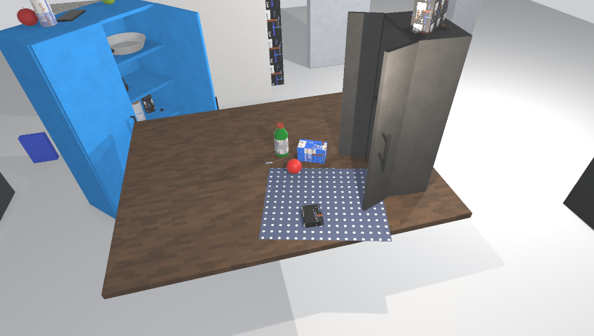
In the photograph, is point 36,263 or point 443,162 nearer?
point 36,263

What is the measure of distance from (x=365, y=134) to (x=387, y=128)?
38.0 centimetres

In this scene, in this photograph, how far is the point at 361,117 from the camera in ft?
4.81

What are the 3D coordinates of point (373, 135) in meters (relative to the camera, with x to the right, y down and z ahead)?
(0.246, -0.104, 1.128)

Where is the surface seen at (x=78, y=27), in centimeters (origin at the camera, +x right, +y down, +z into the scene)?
(-98.5, -63.4, 158.9)

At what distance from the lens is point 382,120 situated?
3.591ft

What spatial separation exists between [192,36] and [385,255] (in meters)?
1.54

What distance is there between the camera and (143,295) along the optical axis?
5.787 ft

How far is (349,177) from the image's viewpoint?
4.925ft

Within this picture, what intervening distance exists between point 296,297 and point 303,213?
631 millimetres

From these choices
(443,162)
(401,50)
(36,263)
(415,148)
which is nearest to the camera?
(401,50)

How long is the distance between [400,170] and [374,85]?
1.131 feet

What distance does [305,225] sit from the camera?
4.226 ft

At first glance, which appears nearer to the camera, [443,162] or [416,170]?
[416,170]

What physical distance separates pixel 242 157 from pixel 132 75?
1.09m

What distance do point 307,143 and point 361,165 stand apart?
0.846ft

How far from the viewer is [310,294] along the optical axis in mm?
1747

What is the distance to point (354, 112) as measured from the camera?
4.779 feet

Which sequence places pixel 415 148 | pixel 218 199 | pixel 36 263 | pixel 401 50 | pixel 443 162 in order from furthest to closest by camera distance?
pixel 443 162 → pixel 36 263 → pixel 218 199 → pixel 415 148 → pixel 401 50

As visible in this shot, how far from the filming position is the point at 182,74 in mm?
2064

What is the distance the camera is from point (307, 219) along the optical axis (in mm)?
1291

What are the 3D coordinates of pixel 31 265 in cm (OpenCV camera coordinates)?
(-144.4, 53.1, 191.1)
